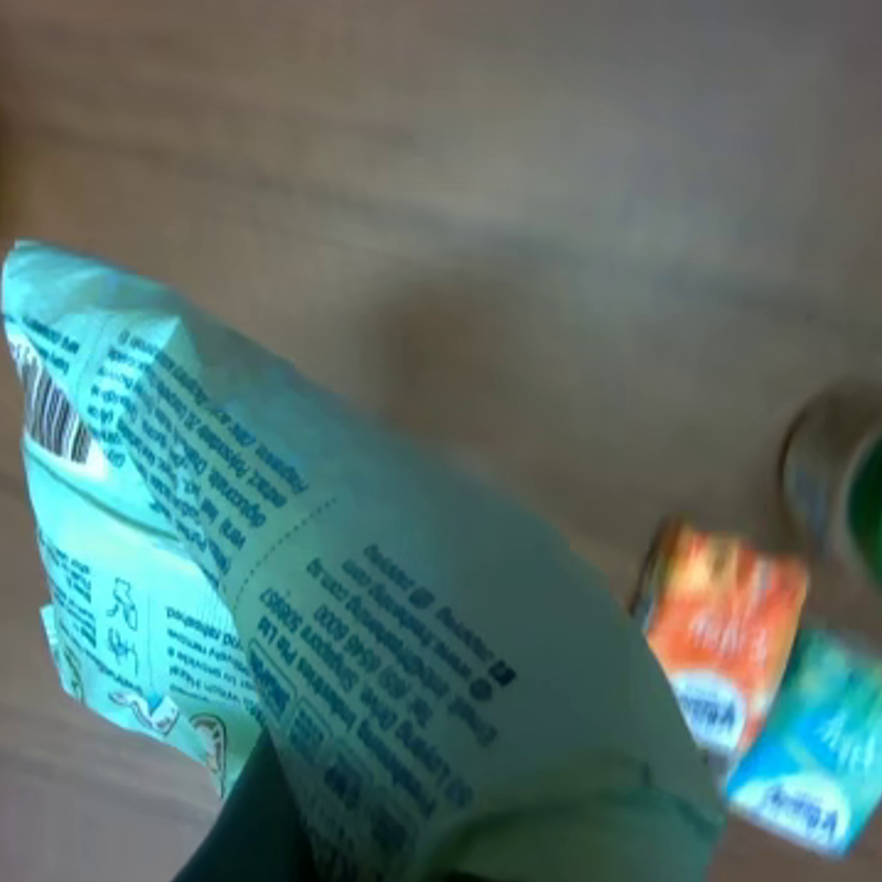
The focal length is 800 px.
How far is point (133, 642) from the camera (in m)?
0.115
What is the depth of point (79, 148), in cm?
31.8
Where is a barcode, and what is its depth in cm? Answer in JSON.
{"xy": [55, 426], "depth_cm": 11.2}
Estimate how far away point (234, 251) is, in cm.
31.7
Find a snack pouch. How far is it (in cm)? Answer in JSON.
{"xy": [858, 711], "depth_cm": 29.2}
